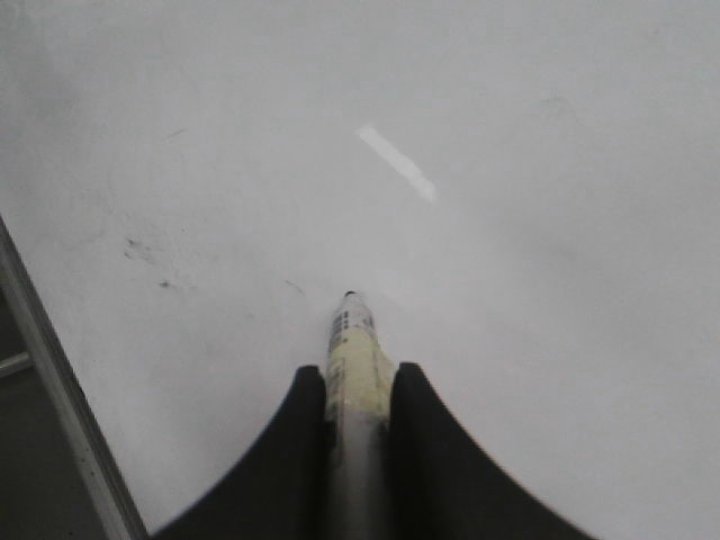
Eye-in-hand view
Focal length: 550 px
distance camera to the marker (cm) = 15.4
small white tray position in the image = no small white tray visible
